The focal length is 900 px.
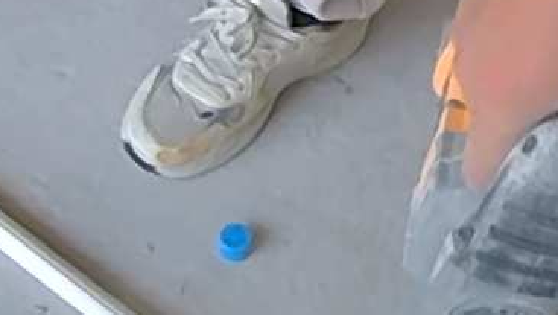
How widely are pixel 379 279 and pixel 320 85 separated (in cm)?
23.3

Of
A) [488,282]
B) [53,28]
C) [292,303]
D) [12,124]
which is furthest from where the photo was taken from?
[53,28]

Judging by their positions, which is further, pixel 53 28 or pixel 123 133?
pixel 53 28

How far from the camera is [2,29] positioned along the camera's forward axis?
3.048 feet

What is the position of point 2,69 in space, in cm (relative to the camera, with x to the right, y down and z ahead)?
(-27.2, -8.6, 89.2)

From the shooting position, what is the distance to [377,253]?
0.79 m

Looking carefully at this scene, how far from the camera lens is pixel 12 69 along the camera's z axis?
892mm

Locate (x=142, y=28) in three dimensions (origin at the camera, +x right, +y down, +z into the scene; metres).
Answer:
(-0.140, -0.132, 0.932)

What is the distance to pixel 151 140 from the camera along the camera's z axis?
2.602 feet

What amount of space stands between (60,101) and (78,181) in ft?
0.33

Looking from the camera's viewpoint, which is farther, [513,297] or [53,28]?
[53,28]

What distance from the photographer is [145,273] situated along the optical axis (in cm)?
76.2

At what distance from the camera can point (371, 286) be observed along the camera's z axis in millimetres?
768

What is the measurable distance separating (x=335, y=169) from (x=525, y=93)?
1.687 ft

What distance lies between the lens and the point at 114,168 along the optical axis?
32.27 inches

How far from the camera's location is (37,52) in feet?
2.98

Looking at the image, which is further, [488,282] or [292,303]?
[292,303]

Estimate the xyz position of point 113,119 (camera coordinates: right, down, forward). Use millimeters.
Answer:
(-157, -36, 857)

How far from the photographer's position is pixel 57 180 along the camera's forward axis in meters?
0.81

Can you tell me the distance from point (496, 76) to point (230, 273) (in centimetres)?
47.0

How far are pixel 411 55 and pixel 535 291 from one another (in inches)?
22.87

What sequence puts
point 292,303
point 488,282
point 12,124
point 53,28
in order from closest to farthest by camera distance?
point 488,282
point 292,303
point 12,124
point 53,28

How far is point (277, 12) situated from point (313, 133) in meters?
0.13
